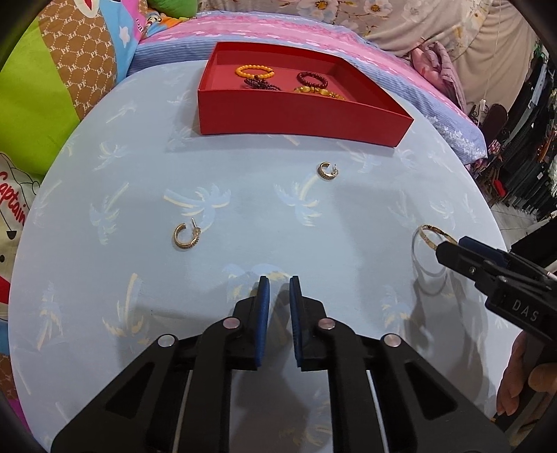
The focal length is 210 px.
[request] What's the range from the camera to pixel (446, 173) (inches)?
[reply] Pixel (446, 173) sits about 10 inches away.
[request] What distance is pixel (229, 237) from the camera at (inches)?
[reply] Depth: 6 inches.
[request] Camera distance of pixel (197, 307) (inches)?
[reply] It's 5 inches away.
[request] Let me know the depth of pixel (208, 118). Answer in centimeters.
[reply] Approximately 17 centimeters.
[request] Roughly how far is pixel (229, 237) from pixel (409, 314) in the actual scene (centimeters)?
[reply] My estimate is 15 centimeters.
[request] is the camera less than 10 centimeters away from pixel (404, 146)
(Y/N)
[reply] N
